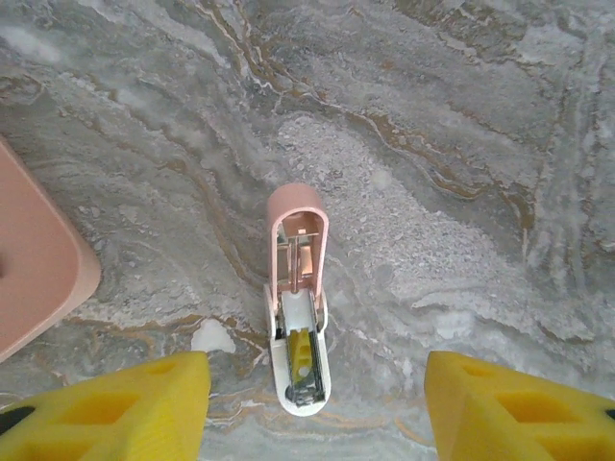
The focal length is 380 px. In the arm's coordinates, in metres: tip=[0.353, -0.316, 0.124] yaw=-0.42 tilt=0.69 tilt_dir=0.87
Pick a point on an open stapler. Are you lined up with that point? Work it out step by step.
Open stapler: pixel (299, 322)
Spot straight below the gripper: (275, 342)
Offset right in the image ≈ 0.011 m
Offset up in the image ≈ 0.010 m
Image right, in the arm's axes = (cos(yaw), sin(yaw)) = (cos(-0.42), sin(-0.42)) = (0.913, -0.408)
Image up, in the arm's axes = (-sin(yaw), cos(yaw)) = (0.408, 0.913)
Move = offset right × image right + offset up × image up = 0.011 × (0.913, -0.408) + 0.010 × (0.408, 0.913) = (0.014, 0.005) m
Target = tip + move = (0.353, -0.316) + (0.014, 0.005) = (0.367, -0.311) m
Distance to move = √(0.014² + 0.005²) = 0.015 m
Lined up (within 0.02 m)? 0.015 < 0.02, so yes
